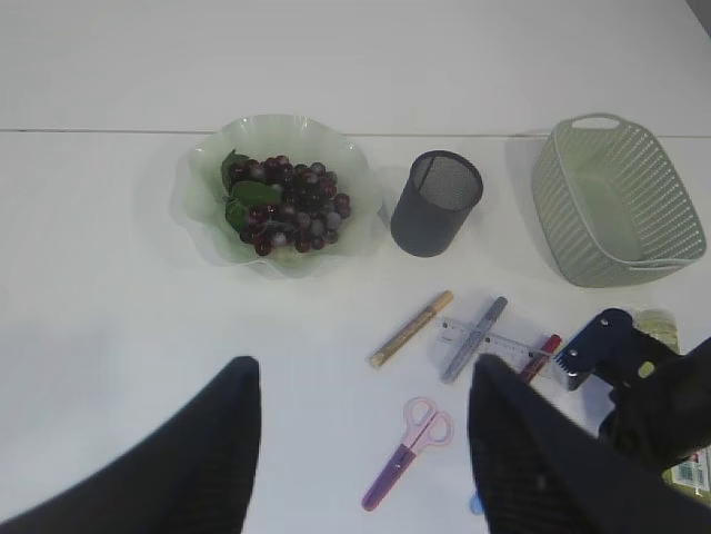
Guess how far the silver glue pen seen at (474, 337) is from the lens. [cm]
61.0 centimeters
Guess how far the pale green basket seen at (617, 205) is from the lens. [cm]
75.0 centimeters
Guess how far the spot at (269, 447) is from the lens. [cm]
52.2 centimeters
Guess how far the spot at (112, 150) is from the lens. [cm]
65.5 centimeters
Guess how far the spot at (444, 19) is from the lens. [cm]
88.8 centimeters
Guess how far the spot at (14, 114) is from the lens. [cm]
65.5 centimeters
